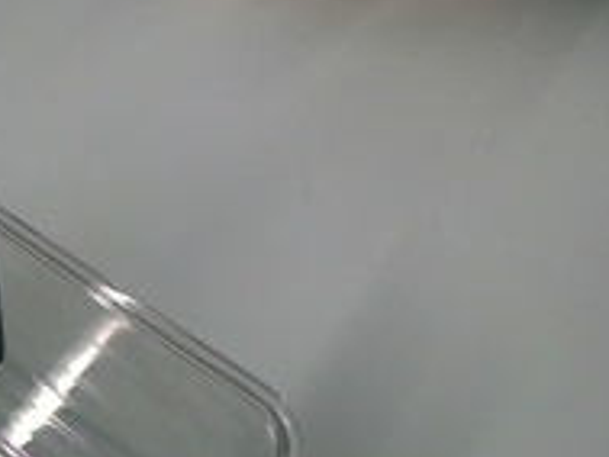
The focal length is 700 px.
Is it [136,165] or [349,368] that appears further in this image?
[136,165]

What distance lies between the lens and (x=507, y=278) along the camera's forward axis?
0.214 metres

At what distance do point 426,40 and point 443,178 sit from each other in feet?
0.229

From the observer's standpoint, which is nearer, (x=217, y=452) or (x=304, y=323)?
(x=217, y=452)

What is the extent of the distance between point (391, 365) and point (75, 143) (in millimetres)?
118

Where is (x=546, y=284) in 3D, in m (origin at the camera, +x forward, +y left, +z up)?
(0.215, -0.072, -0.017)

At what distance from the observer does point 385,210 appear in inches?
8.71

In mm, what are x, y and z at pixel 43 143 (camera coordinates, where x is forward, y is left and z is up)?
(216, 82, 27)

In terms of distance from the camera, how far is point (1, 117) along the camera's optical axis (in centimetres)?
21.9

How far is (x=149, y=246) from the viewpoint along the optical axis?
20.1cm

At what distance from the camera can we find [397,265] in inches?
8.29

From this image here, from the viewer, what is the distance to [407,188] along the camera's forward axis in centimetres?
22.8

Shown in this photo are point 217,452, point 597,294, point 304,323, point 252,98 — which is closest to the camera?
point 217,452

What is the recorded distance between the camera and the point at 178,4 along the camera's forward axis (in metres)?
0.263

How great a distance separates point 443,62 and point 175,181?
11.6 cm

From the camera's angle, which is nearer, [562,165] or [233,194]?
[233,194]

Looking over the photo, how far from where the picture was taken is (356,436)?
0.180m

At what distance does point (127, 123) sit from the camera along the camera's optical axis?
0.741 ft

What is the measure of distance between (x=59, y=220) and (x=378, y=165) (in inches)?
4.02

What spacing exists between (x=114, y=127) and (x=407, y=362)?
11.7 cm

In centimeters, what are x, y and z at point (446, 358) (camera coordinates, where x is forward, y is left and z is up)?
(19.6, -3.9, -3.5)

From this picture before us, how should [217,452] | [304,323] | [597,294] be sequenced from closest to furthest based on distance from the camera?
[217,452], [304,323], [597,294]

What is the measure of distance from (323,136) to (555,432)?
0.113 meters
